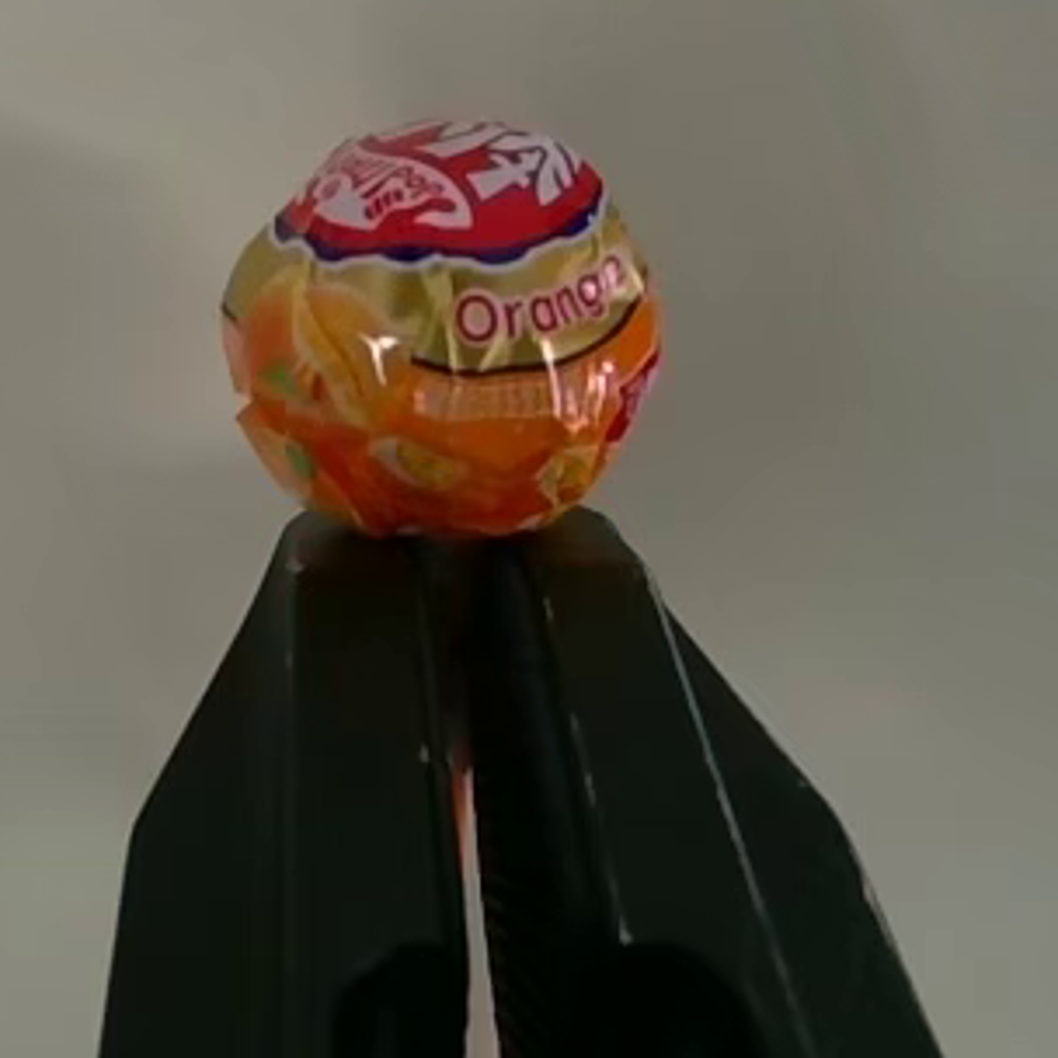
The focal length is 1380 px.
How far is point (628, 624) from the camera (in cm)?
7.5
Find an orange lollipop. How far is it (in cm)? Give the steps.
Pixel: (443, 335)
Opposite edges: (224, 328), (659, 328)
Size in pixels = 659 - 224 = 435 px
True size ≈ 2.7 cm
Distance from the camera = focal length · true size / size in pixels = 1380 · 2.7 / 435 = 8.6 cm
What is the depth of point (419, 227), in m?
0.081
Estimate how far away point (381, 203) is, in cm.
8.3
